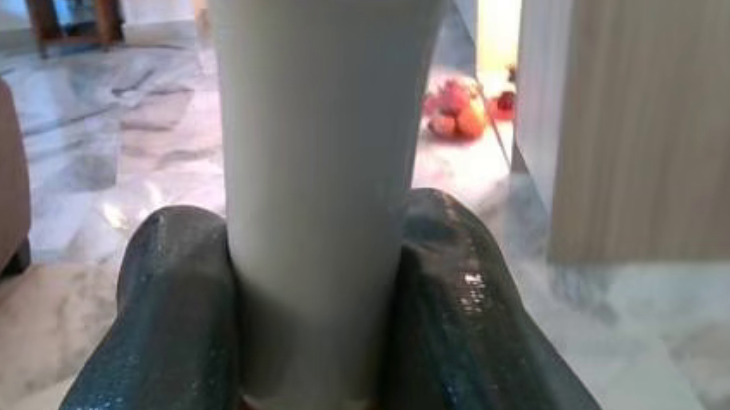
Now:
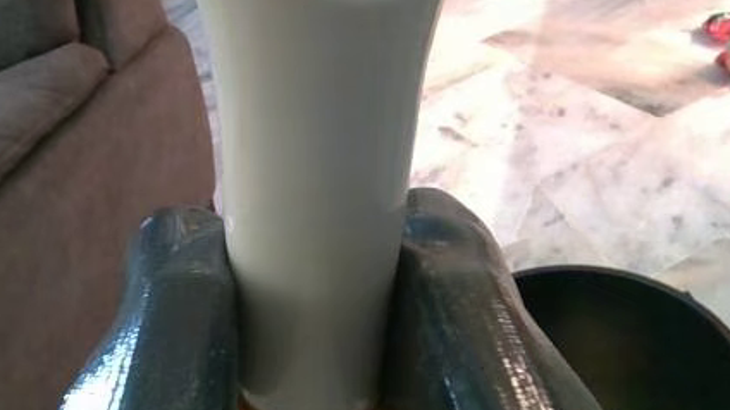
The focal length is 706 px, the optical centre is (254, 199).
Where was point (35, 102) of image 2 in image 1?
out of view
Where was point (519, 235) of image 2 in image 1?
hidden
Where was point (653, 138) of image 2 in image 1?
hidden
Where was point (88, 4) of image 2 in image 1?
out of view
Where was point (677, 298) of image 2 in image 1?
hidden
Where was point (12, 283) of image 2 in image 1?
out of view
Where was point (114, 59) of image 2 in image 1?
out of view
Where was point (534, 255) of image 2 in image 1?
hidden
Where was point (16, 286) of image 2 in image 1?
out of view
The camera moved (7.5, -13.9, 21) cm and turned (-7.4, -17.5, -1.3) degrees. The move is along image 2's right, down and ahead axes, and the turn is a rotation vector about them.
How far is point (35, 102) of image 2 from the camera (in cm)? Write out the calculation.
Match in image 1: out of view, so can't triangulate
Depth ≈ 97.2 cm
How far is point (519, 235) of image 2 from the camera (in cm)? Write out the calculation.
Match in image 1: hidden, so can't triangulate
Depth ≈ 125.1 cm
